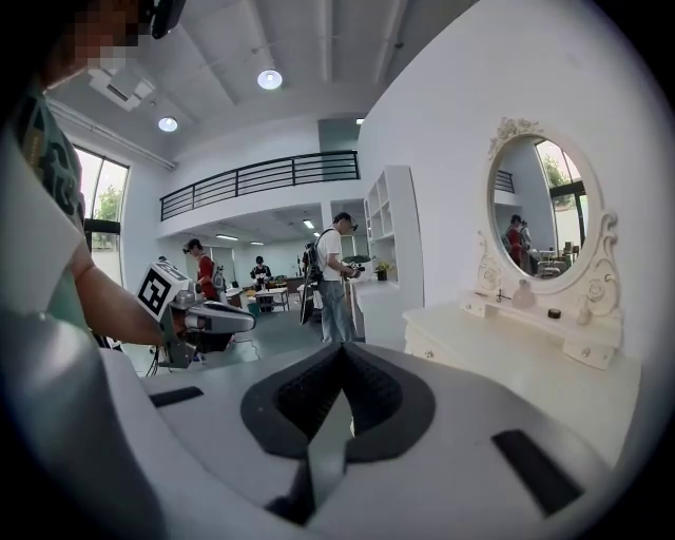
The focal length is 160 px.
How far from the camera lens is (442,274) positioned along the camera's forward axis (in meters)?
1.073

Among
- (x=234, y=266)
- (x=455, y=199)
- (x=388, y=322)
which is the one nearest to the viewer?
(x=455, y=199)

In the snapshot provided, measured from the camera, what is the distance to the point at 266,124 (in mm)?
3248

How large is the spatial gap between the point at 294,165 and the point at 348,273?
3.297 metres

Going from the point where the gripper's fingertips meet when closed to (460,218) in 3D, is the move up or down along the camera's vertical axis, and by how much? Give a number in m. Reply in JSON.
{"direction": "up", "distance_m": 0.328}

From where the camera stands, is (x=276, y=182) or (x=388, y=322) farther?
(x=276, y=182)

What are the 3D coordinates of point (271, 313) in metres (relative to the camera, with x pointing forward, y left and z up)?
(3.442, 1.604, -1.144)

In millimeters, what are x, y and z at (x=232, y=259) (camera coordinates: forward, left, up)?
(5694, 4343, 181)

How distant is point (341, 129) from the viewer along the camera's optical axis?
3570 mm

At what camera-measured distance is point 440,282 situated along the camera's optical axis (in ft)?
3.613

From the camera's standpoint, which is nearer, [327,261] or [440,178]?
[440,178]

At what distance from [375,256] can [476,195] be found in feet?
4.761

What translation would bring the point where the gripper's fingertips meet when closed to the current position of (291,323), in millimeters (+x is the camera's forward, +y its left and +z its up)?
(2747, 925, -1063)

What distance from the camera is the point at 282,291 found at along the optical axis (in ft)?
11.695

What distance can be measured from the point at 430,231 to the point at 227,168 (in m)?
4.844

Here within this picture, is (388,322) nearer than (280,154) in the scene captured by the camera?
Yes

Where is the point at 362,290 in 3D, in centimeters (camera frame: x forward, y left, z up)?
(155.6, -21.3, -25.8)

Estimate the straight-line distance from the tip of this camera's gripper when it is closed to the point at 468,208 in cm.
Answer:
102.2

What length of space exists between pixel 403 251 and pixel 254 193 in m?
3.605

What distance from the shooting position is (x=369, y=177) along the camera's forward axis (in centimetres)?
269.5

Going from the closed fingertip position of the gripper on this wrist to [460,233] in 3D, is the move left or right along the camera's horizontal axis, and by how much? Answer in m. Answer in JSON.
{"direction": "right", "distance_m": 0.736}

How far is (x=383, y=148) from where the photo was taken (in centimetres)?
182.3

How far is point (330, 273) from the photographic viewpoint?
1.621 m

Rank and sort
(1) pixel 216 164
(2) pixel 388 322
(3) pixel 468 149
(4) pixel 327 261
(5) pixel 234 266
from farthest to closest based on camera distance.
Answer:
1. (5) pixel 234 266
2. (1) pixel 216 164
3. (4) pixel 327 261
4. (2) pixel 388 322
5. (3) pixel 468 149

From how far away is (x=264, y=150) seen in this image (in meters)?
3.335

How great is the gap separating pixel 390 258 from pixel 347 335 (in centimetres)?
107.7

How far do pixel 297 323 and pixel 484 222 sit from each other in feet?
9.759
